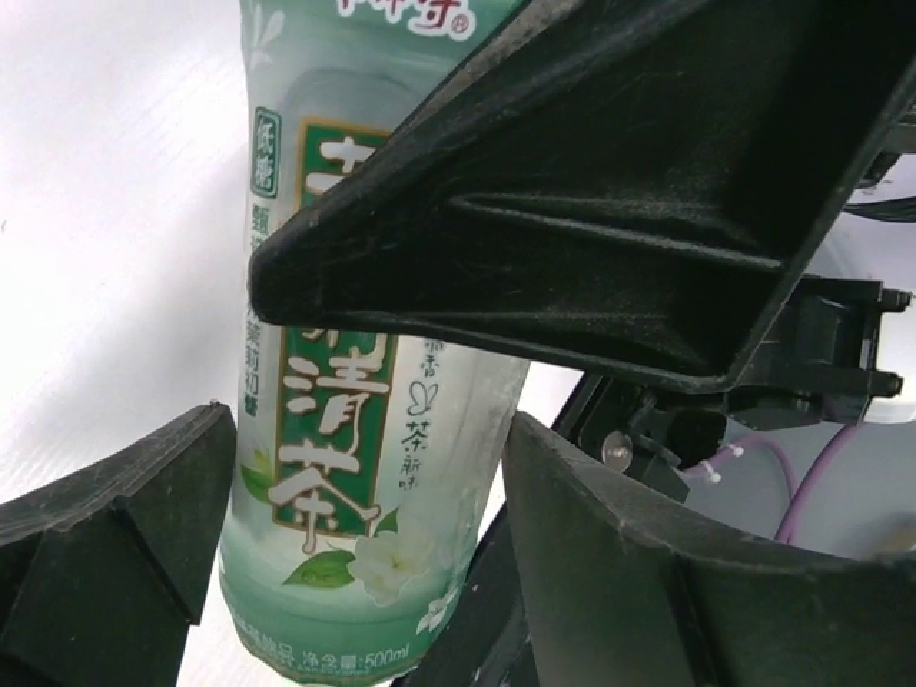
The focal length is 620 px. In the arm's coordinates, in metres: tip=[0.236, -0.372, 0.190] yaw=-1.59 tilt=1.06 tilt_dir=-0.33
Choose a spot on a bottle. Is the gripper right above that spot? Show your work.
Bottle: pixel (374, 411)
Spot straight below the gripper: (365, 419)
Error right in the image: about -0.012 m
Error up in the image: about 0.002 m
Image right, in the arm's axes = (cos(yaw), sin(yaw)) = (cos(-1.59), sin(-1.59)) = (-0.019, -1.000)
Image up, in the arm's axes = (-sin(yaw), cos(yaw)) = (1.000, -0.019)
Move = error right * image right + error up * image up = -0.012 * (-0.019, -1.000) + 0.002 * (1.000, -0.019) = (0.002, 0.012) m
New position = tip + move = (0.236, -0.372) + (0.002, 0.012) = (0.238, -0.360) m
Length of the move = sqrt(0.002^2 + 0.012^2) = 0.012 m
Lined up (within 0.02 m)? 0.012 < 0.02, so yes
